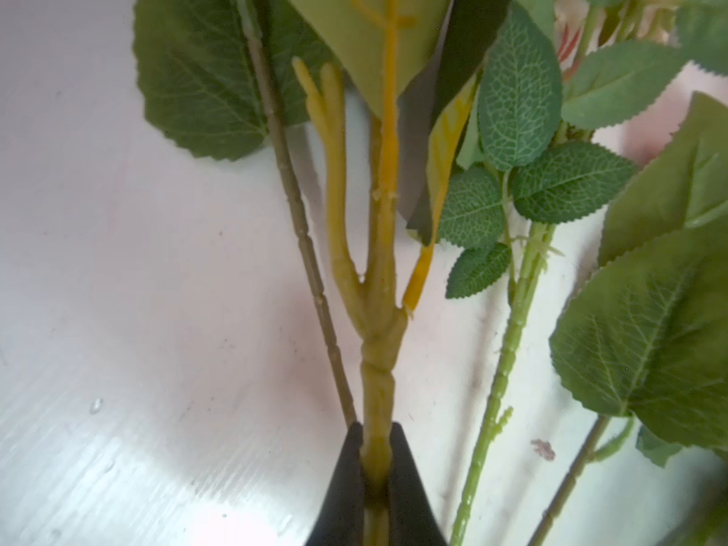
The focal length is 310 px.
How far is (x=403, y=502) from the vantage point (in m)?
0.06

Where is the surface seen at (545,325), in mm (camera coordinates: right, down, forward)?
(88, 24, 146)

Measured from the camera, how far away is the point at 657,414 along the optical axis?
0.12 m

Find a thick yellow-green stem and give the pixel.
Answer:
(379,331)

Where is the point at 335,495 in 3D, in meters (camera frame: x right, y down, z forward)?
(-0.006, 0.046, 0.068)

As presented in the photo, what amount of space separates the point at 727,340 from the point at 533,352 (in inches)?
2.54

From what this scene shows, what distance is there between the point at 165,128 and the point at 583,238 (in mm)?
188

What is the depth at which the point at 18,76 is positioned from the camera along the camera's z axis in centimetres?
9.1

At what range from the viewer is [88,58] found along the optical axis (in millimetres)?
95

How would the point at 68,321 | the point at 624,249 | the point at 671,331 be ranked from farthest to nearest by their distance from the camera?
the point at 624,249 > the point at 671,331 > the point at 68,321

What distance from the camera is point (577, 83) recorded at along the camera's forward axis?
11.8 cm

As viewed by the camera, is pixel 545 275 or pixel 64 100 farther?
pixel 545 275

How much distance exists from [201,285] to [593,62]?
166 mm

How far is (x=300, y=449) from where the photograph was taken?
0.369 ft

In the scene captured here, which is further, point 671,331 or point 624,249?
point 624,249

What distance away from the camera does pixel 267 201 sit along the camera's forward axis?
11.0 cm

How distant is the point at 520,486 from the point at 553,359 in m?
0.06

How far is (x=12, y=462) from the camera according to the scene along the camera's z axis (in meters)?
0.09
